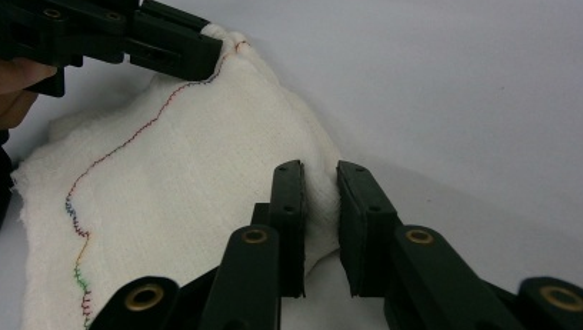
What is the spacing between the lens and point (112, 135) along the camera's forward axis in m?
0.180

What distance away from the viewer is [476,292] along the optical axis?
0.050 m

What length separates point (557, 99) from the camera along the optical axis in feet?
0.345

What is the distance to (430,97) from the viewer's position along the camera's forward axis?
122 millimetres

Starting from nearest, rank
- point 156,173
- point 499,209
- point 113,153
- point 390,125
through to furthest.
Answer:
point 499,209 < point 390,125 < point 156,173 < point 113,153

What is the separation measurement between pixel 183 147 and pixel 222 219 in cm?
5.2

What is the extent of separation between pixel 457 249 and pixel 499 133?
0.144 ft

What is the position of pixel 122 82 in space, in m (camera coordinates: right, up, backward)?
(-0.114, 0.056, -0.209)

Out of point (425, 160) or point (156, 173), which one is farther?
point (156, 173)

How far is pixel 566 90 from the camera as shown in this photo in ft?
0.346

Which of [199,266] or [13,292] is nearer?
[199,266]

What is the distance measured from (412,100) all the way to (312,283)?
0.081 meters

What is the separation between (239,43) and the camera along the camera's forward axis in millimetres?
162

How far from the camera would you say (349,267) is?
3.23 inches

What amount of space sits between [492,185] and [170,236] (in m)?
0.113

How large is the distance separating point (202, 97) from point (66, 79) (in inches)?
6.30

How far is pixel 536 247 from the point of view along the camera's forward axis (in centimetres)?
8.9

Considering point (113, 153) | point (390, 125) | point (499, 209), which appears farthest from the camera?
point (113, 153)

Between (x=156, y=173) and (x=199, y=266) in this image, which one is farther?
(x=156, y=173)

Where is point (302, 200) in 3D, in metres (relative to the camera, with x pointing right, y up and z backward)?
(0.003, -0.009, -0.079)

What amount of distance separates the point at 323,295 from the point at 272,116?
0.221 ft

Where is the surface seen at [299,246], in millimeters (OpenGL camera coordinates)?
(2, -19, -71)

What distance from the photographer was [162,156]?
14.8 cm
